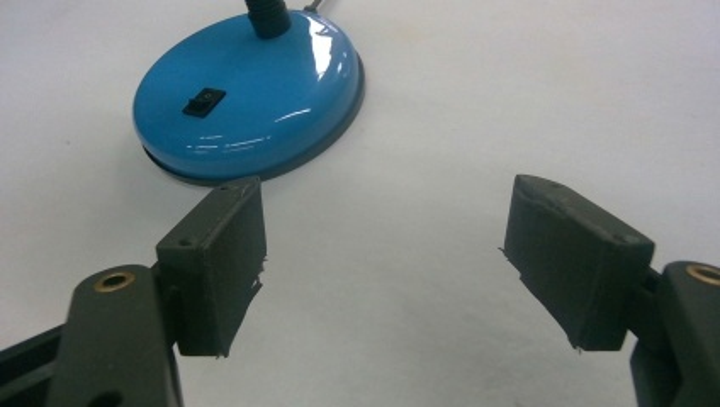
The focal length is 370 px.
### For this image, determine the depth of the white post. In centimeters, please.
no white post visible

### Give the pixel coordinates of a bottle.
not found

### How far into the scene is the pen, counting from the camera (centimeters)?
no pen in view

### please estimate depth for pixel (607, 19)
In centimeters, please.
23.6 cm

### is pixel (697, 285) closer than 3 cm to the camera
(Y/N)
N

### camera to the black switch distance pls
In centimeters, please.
19.7 cm

